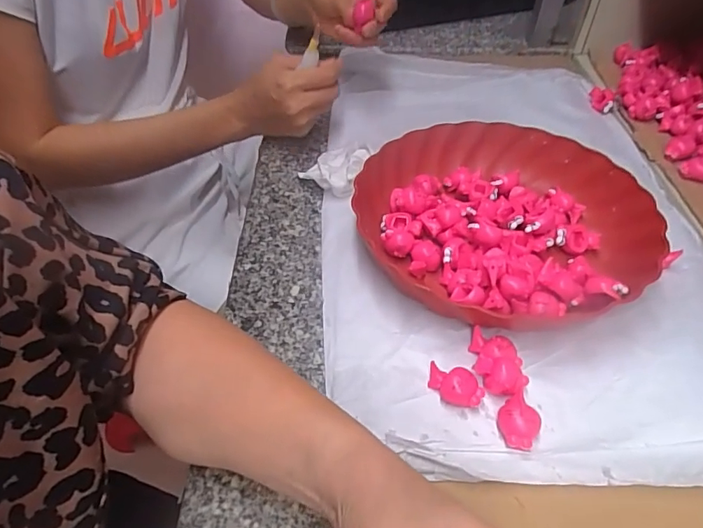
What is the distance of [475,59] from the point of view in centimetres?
71.1

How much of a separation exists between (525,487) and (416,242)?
0.660 ft

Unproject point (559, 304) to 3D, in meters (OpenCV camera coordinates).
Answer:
(0.151, 0.030, 0.360)

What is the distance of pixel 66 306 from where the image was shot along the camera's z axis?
0.26 metres

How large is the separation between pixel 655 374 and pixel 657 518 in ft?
0.31

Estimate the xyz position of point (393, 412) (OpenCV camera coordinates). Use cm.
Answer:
(2.7, 9.7, 32.3)

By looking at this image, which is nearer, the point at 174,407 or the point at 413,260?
the point at 174,407

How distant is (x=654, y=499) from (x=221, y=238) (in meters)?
0.58

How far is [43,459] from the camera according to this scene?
0.24 metres

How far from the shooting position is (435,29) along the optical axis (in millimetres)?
759

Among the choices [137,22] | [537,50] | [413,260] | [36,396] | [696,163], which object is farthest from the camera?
[537,50]

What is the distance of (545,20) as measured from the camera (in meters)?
0.71

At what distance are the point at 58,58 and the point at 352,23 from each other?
0.33m

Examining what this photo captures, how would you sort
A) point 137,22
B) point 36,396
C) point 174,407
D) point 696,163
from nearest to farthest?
1. point 36,396
2. point 174,407
3. point 696,163
4. point 137,22

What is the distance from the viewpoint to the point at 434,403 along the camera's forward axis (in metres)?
0.33

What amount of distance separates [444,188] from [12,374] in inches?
15.19

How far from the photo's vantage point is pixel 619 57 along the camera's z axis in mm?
650

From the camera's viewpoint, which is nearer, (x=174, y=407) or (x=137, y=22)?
(x=174, y=407)

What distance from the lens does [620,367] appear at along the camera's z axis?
13.71 inches

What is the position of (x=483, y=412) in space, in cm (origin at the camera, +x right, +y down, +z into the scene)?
(8.7, 9.9, 32.8)

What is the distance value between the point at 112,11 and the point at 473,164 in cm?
45.2

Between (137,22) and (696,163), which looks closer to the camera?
(696,163)

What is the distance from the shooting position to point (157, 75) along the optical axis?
2.446 feet
